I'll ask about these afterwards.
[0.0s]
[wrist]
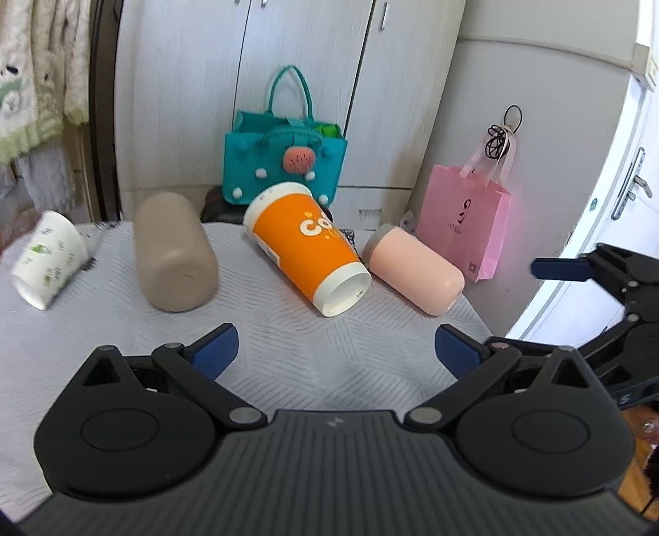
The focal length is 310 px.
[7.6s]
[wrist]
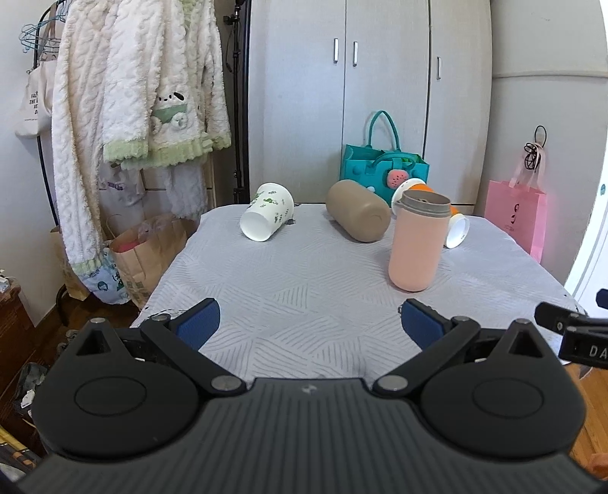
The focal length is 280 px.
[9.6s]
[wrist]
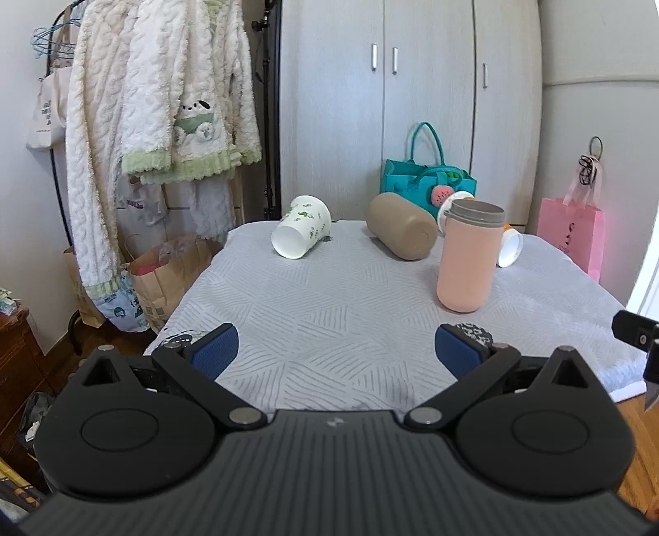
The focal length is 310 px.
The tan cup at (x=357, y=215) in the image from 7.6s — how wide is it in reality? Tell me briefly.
About 74 mm, judging by the image.

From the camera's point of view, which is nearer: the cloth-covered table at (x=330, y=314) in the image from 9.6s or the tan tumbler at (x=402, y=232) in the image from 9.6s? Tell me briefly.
The cloth-covered table, by the look of it.

